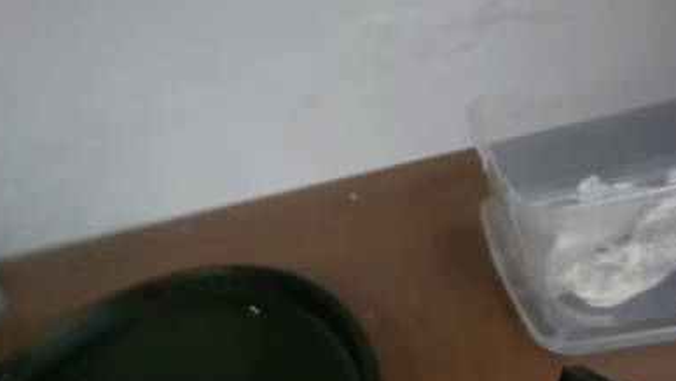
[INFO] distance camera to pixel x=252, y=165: 65.8 cm
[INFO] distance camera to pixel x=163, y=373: 44.1 cm
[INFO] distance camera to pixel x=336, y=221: 58.3 cm
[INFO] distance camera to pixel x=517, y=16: 57.3 cm
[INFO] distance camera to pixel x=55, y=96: 62.0 cm
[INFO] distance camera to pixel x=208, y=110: 62.6 cm
